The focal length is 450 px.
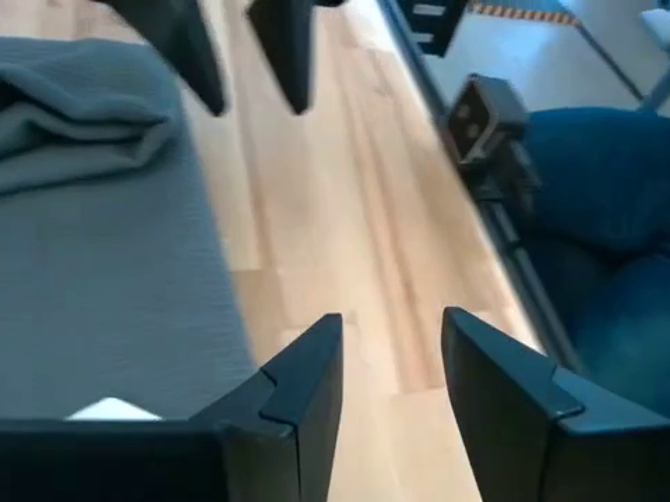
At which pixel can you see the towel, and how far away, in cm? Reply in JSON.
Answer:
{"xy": [52, 239], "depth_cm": 20.0}

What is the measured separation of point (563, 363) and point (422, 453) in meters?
0.097

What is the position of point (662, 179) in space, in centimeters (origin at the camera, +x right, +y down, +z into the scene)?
(46.9, -10.3, 62.9)

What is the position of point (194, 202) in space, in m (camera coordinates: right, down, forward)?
(-0.070, -0.024, 0.228)

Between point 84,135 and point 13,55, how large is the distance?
0.078 meters

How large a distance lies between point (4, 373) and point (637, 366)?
1.969 feet

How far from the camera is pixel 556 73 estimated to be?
6.958ft

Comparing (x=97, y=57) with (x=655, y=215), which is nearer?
(x=97, y=57)

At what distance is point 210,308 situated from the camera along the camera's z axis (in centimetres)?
19.3

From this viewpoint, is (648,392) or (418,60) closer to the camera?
(418,60)

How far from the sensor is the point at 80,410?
15.8 centimetres

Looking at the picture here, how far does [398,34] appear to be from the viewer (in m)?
0.395

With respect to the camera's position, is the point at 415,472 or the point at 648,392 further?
the point at 648,392

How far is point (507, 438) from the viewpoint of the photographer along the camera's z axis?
0.070 m

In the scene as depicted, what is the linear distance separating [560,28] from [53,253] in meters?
2.886

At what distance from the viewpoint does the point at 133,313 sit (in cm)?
18.4

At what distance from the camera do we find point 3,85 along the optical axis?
210 mm

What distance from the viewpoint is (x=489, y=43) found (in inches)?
84.11
